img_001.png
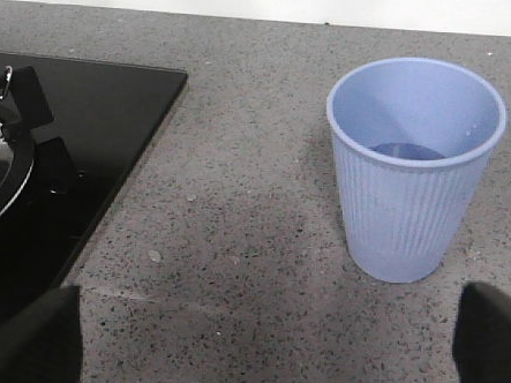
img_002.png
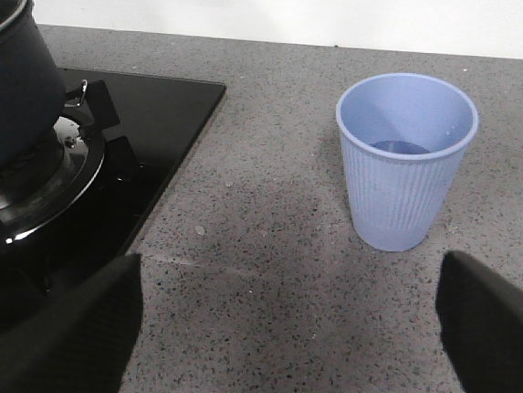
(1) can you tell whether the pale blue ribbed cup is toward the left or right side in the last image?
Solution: right
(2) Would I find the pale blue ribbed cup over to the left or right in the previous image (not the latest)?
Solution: right
